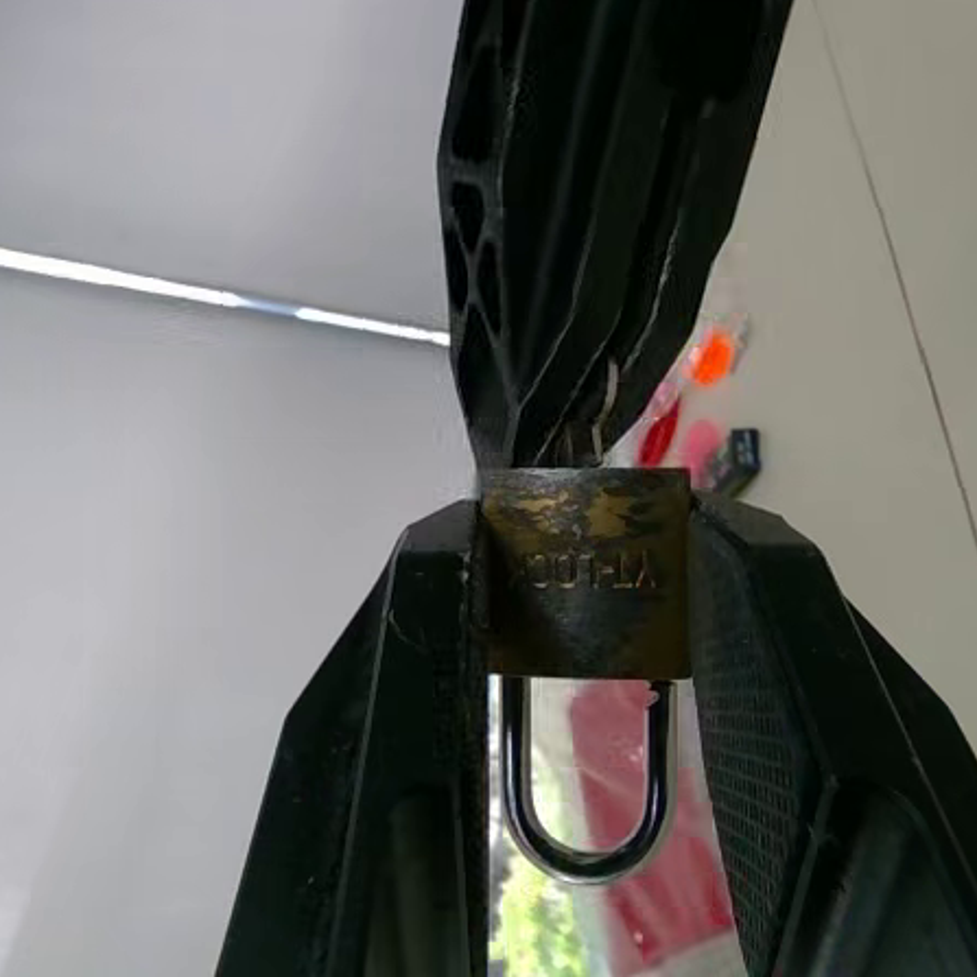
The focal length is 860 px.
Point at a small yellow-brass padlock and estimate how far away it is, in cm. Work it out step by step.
Position in the image: (584, 575)
Endpoints: (582, 677), (585, 467)
Apparent size = √((585 − 582)² + (677 − 467)²) = 210 px
Real size ≈ 2.4 cm
Distance = focal length × real size / apparent size = 860 × 2.4 / 210 = 9.8 cm
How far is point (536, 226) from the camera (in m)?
0.090
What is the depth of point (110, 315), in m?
0.949
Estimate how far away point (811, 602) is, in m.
0.071
